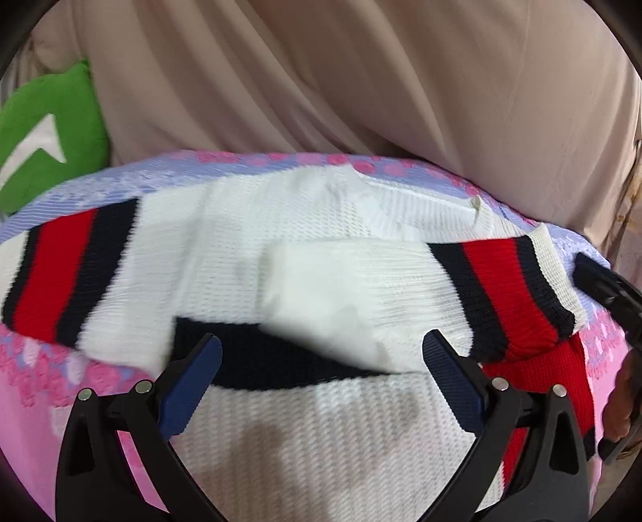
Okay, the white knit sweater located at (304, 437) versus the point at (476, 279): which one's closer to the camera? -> the white knit sweater located at (304, 437)
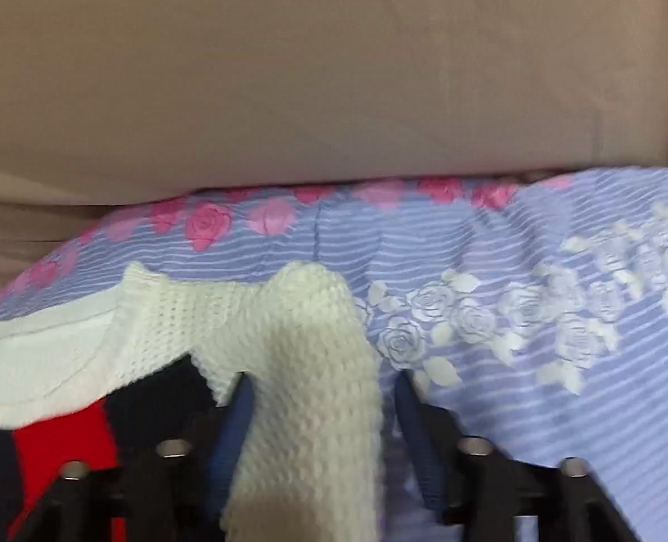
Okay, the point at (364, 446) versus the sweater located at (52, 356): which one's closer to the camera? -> the point at (364, 446)
